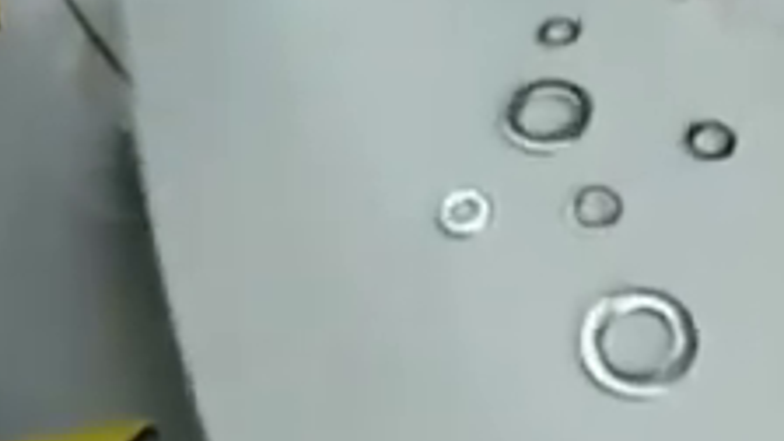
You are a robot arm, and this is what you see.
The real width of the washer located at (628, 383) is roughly 3.5 cm.
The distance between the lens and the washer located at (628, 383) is 20.0 cm.
